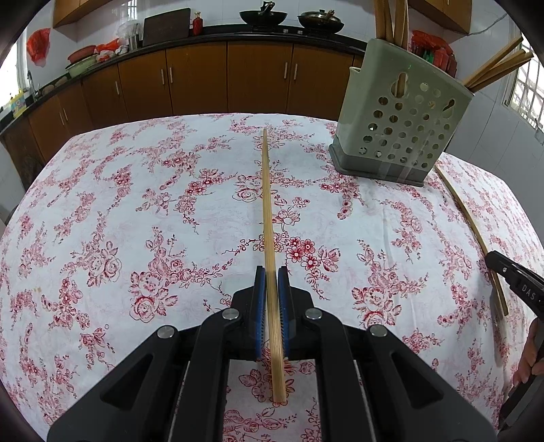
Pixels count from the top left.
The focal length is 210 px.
Q: distance camera the floral tablecloth near column 136, row 221
A: Approximately 15 centimeters
Q: i need the depth for the pale green perforated utensil holder near column 401, row 112
A: Approximately 15 centimeters
Q: How far does the bamboo chopstick near column 267, row 211 sit from the floral tablecloth near column 136, row 221?
A: Approximately 11 centimeters
Q: What's the distance from my viewpoint to the bamboo chopstick near column 267, row 211?
A: Approximately 16 centimeters
Q: So how far is point column 344, row 261 from the pale green perforated utensil holder near column 401, row 112?
A: Approximately 15 centimeters
Q: Point column 296, row 68 is it farther from camera than point column 167, row 253? Yes or no?
A: Yes
